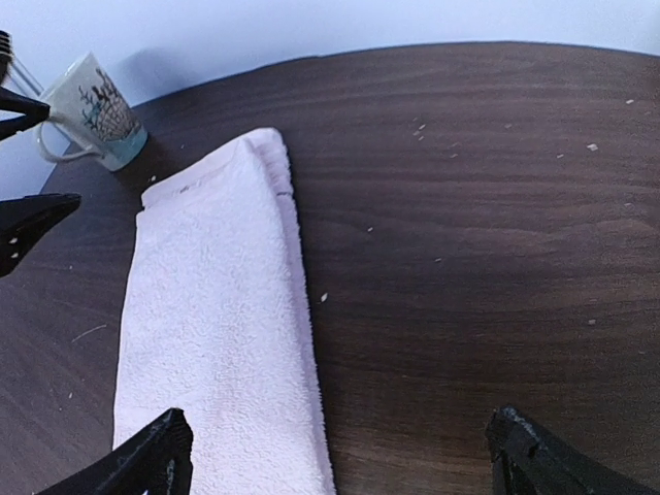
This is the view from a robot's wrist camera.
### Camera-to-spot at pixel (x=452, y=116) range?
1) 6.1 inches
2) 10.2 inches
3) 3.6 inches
2)

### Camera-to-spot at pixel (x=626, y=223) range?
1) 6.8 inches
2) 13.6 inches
1)

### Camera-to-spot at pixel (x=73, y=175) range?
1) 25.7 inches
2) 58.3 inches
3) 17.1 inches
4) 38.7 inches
3)

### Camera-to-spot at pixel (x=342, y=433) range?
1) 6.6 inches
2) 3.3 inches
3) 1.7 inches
1)

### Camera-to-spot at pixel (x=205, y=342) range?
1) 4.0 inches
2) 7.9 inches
2)

